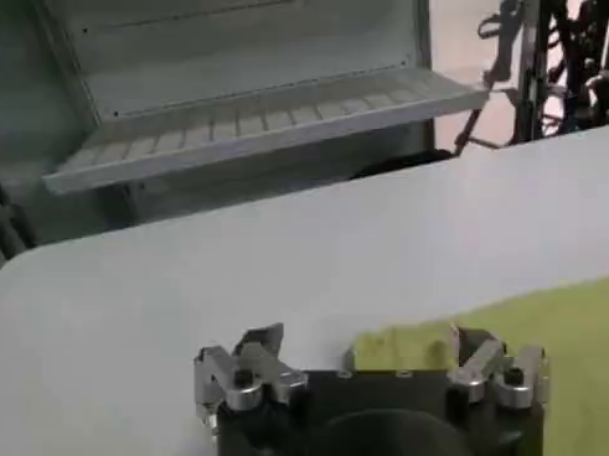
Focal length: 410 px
Question: Given 80cm, is the surface at (210, 45) nearer the camera than that?
Answer: No.

Question: How far does the surface at (345, 162) lie from the point of view of this shot? A rough figure will do.
Answer: 122cm.

Question: Checking: how far is the surface at (345, 162) from the surface at (225, 37)? A rough figure will do.
Answer: 46cm.

Question: I'm trying to figure out if the surface at (400, 119) or the surface at (497, 211) is closer to the camera. Which?
Answer: The surface at (497, 211).

Question: What's the camera depth reading for the surface at (483, 99)? A rough figure will do.
Answer: 86cm.

Question: depth check: the surface at (225, 37) beyond the surface at (87, 405)?
Answer: Yes.

